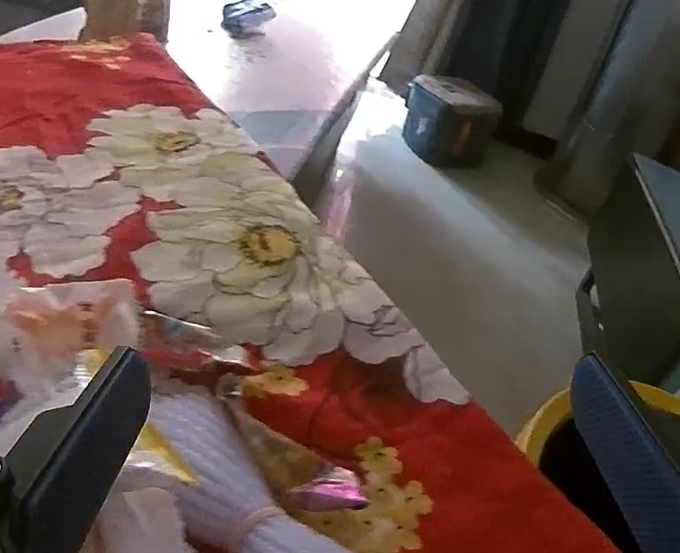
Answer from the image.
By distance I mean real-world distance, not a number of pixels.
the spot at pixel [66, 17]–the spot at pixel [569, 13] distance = 1725mm
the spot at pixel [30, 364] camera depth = 194mm
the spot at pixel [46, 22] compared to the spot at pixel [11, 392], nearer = the spot at pixel [11, 392]
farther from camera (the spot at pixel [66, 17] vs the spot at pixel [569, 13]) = the spot at pixel [569, 13]
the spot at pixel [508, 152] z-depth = 2114mm
